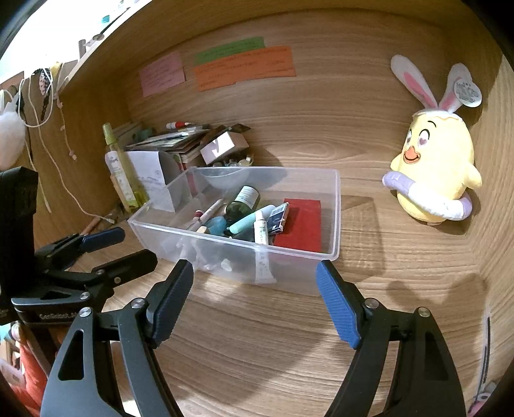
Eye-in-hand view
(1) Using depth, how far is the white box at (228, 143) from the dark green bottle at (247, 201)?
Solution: 12.9 centimetres
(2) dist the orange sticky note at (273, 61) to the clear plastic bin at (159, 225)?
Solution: 33.6 centimetres
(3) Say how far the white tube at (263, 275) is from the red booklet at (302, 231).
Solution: 7.5 centimetres
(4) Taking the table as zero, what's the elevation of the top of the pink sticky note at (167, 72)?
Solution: 32.0 centimetres
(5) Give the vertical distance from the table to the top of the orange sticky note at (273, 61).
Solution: 26.5 centimetres
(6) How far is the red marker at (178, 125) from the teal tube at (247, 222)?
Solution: 32.0 centimetres
